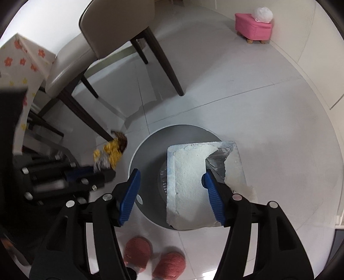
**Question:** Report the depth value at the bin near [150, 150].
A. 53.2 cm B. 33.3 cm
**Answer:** B.

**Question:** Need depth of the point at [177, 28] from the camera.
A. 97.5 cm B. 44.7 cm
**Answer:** A.

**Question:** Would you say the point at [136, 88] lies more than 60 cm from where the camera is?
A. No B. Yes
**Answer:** B.

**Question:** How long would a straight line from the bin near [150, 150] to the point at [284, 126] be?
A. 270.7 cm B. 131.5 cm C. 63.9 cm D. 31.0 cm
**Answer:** C.

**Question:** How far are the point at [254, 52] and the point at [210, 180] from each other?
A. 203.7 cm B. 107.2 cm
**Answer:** B.

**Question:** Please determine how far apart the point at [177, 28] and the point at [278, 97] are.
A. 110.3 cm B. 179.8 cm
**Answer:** A.

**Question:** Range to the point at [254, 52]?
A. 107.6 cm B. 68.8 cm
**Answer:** B.

